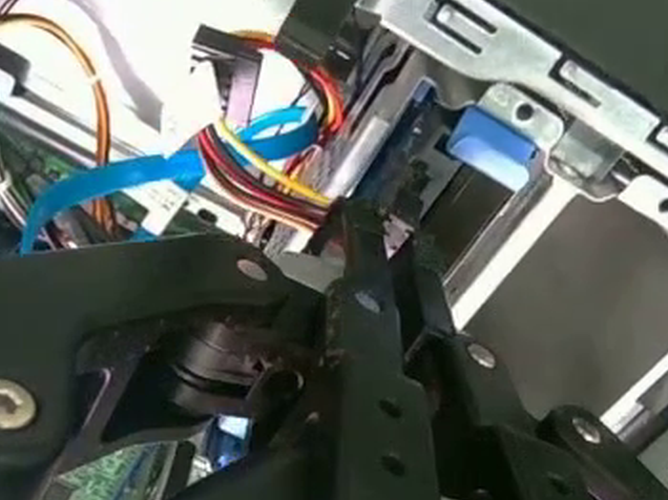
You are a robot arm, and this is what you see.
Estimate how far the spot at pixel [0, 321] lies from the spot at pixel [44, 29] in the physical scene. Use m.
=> 0.231 metres
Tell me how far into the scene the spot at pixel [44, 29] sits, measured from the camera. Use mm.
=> 279 millimetres
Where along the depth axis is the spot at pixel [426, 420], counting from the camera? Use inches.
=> 3.6 inches
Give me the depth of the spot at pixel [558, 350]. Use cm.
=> 23.3 centimetres
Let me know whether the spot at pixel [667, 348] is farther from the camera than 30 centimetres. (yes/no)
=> No
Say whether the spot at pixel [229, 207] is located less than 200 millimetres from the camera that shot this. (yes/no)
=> No
